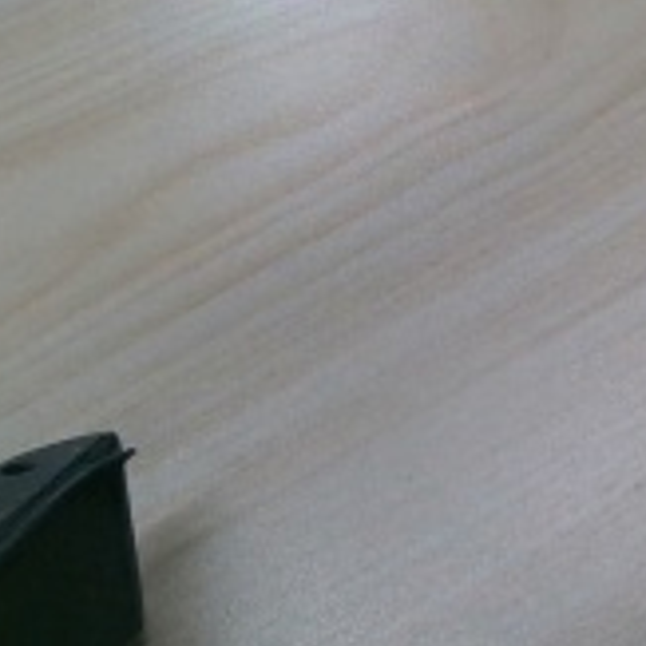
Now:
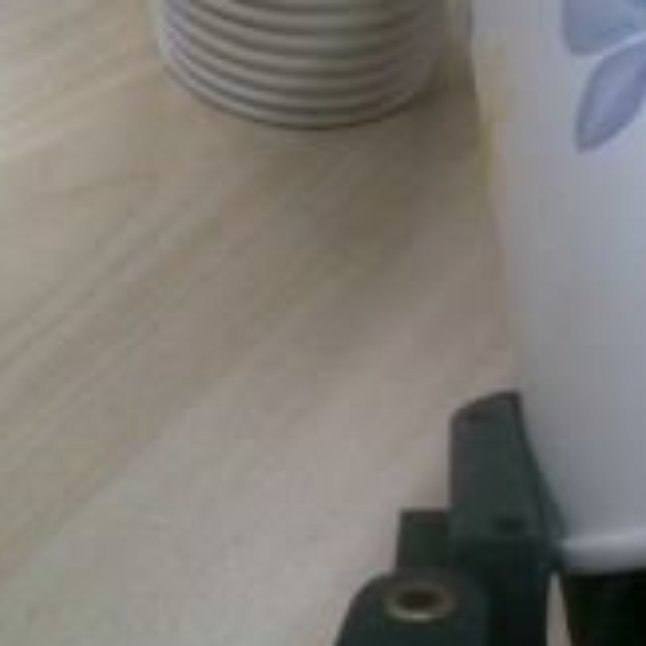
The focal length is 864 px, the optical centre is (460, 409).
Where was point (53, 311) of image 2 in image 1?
out of view
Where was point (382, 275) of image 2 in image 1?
out of view
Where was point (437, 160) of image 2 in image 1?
out of view
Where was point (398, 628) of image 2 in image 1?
on the gripper
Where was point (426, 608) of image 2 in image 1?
on the gripper
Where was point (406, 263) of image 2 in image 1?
out of view
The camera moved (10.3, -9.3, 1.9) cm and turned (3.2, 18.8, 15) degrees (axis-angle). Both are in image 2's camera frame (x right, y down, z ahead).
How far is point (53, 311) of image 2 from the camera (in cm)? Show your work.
Match in image 1: out of view, so can't triangulate
Estimated depth: about 17.2 cm
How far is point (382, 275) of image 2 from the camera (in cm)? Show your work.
Match in image 1: out of view, so can't triangulate
Estimated depth: about 19.0 cm
